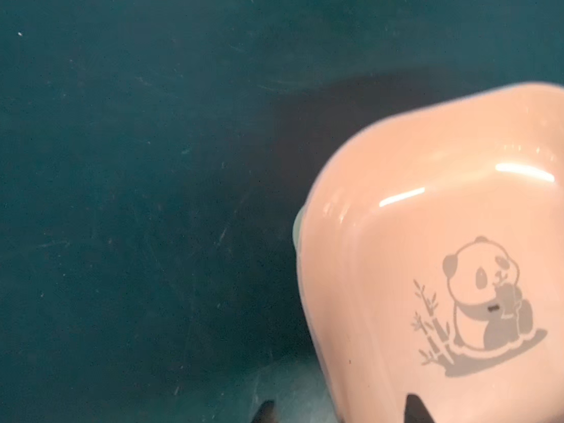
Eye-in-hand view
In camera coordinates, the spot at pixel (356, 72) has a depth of 19 centimetres.
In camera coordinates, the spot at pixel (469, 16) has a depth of 20 centimetres.
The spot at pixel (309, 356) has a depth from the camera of 17 centimetres.
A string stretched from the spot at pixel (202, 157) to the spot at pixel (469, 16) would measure 18 centimetres.
